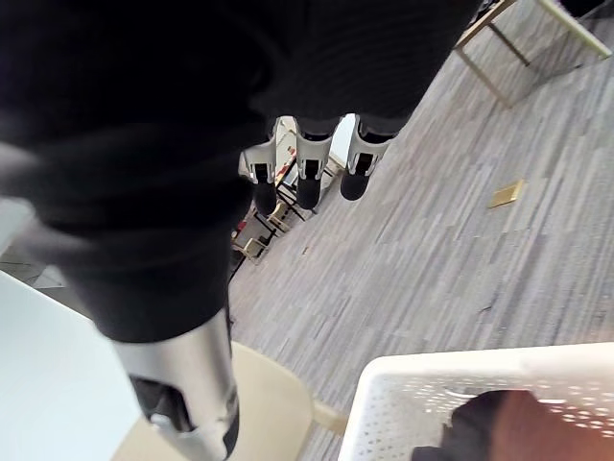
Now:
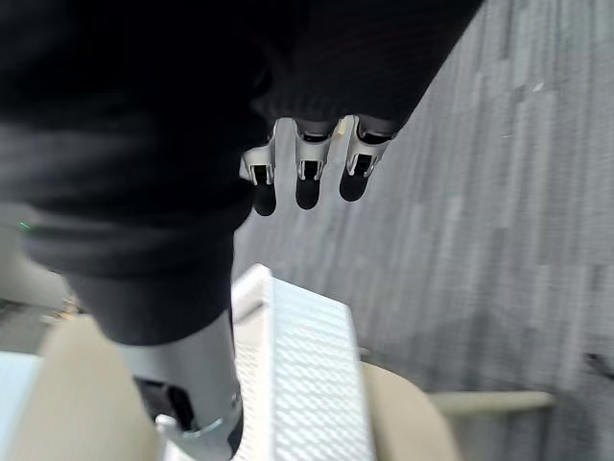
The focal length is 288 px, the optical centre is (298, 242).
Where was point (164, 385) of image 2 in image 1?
on the gripper
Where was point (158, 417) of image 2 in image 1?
on the gripper
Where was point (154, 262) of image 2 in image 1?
on the gripper
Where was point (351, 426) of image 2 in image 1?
out of view
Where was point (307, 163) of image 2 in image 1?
on the gripper
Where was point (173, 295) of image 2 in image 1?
on the gripper
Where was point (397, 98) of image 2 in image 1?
on the gripper
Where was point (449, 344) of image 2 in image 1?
out of view
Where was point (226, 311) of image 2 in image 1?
on the gripper
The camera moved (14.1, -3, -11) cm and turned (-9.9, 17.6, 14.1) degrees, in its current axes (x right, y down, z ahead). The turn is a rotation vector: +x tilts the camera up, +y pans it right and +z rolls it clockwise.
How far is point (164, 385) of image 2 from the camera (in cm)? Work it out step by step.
Match in image 1: it moves with the camera, so can't triangulate
Depth by eye: about 6.4 cm
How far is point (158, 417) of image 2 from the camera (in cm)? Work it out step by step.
Match in image 1: it moves with the camera, so can't triangulate
Depth by eye: about 6.9 cm
